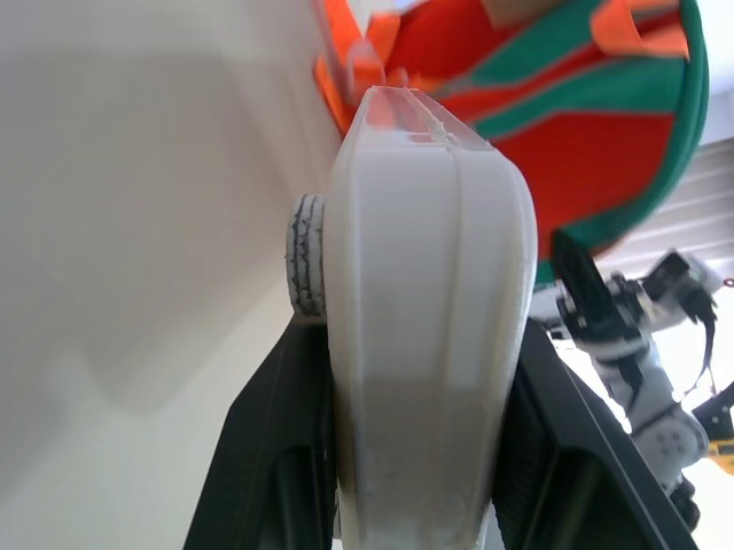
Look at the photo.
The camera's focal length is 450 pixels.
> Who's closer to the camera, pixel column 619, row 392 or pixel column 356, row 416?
pixel column 356, row 416
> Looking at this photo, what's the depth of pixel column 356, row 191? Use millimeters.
56
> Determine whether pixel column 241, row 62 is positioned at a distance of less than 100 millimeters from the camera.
no
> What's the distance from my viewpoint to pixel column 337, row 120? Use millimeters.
317
